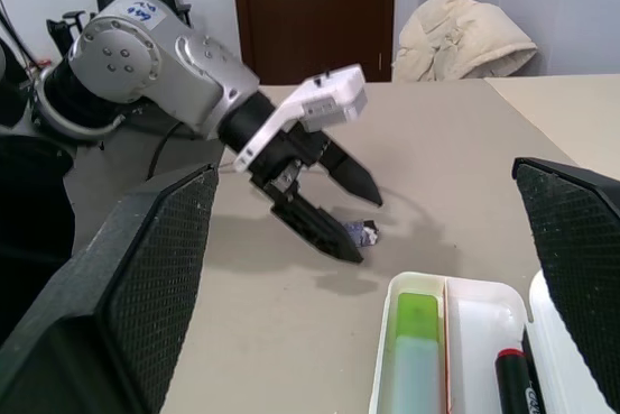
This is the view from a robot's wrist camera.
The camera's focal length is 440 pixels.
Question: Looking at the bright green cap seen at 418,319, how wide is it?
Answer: 25 millimeters wide.

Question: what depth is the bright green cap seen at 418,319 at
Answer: Close to 270 millimeters.

